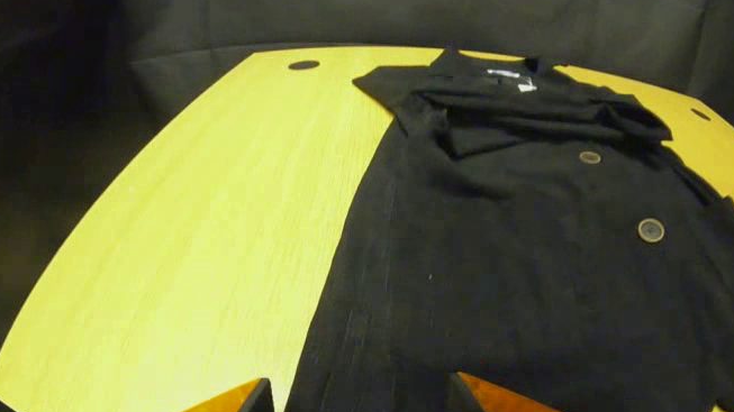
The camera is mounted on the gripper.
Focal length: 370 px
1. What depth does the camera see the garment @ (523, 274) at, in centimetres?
20.6 centimetres
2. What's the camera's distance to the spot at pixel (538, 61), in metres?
0.458 metres
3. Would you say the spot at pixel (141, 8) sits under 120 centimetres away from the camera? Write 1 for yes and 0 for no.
1
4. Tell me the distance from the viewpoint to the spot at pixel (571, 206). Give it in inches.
10.0 inches
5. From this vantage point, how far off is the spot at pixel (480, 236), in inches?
9.2 inches
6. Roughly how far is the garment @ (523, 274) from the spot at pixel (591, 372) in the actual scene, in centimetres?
8.3 centimetres
